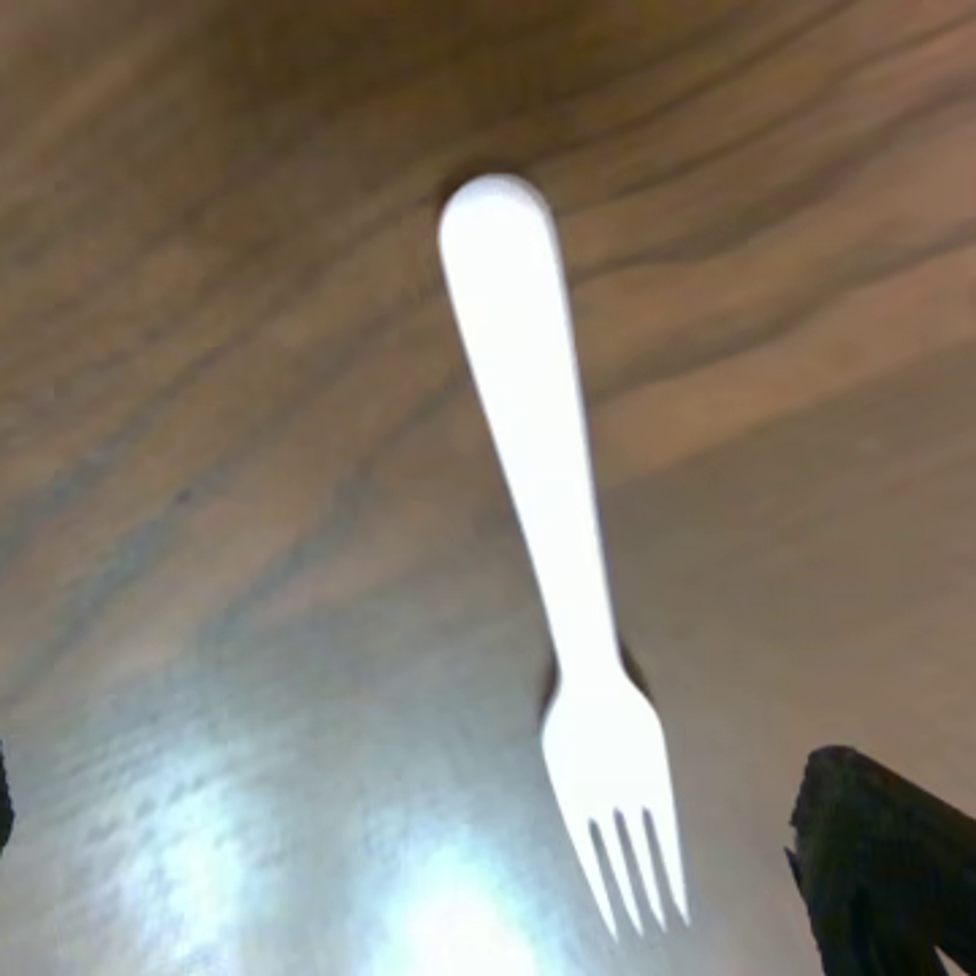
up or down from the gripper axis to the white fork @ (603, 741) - Down.
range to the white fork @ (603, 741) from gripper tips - 0.112 meters.
